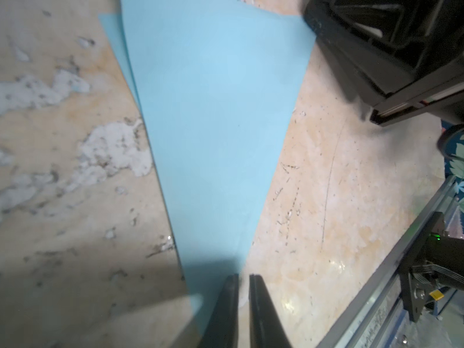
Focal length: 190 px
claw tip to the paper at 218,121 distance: 77 mm.
